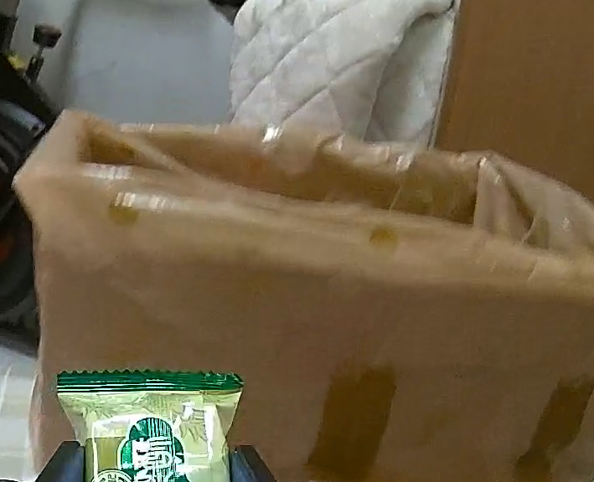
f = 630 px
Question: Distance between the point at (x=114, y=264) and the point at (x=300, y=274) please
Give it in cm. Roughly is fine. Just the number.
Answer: 6

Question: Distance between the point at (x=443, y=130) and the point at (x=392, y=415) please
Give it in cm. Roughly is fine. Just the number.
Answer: 49

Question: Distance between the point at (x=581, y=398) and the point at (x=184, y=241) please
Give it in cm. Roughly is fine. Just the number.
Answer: 20

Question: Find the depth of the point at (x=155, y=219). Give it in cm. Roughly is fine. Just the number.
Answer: 20

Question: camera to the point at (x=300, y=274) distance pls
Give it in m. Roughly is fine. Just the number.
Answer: 0.21

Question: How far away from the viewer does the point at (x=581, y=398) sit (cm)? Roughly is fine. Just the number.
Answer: 27

